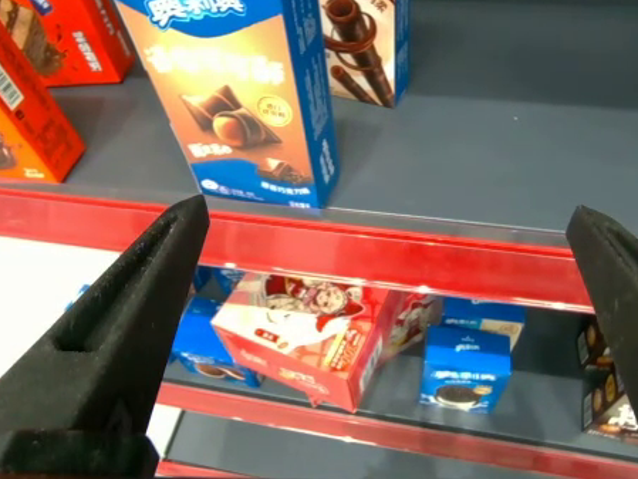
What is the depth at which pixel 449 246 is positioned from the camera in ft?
0.889

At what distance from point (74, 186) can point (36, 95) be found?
6.2cm

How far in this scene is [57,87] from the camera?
41.1 centimetres

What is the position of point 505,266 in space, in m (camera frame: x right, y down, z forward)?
(0.110, 0.016, 0.267)

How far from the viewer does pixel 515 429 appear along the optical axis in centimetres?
57.0

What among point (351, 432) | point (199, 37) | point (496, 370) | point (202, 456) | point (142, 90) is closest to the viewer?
point (199, 37)

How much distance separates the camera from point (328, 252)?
0.956 ft

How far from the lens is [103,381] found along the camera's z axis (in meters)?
0.076

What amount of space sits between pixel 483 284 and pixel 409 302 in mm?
293

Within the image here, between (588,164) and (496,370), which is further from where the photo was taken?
(496,370)

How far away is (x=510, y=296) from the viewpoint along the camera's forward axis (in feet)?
0.888

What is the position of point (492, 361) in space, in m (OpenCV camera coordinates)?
(0.194, 0.136, 0.504)

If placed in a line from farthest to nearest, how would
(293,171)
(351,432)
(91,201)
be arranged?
(351,432)
(91,201)
(293,171)

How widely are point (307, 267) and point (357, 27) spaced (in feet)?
0.529

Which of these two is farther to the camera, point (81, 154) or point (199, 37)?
point (81, 154)

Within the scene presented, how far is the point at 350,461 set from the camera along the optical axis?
91.1 cm

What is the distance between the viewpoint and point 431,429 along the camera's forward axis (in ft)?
1.909

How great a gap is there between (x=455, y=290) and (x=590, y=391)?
0.432 meters

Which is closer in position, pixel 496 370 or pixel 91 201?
pixel 91 201

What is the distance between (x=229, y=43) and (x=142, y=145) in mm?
171

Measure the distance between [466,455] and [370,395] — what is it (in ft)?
0.493

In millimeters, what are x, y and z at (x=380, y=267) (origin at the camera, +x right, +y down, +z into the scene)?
(38, 18, 286)

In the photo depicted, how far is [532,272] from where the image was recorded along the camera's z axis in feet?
0.865
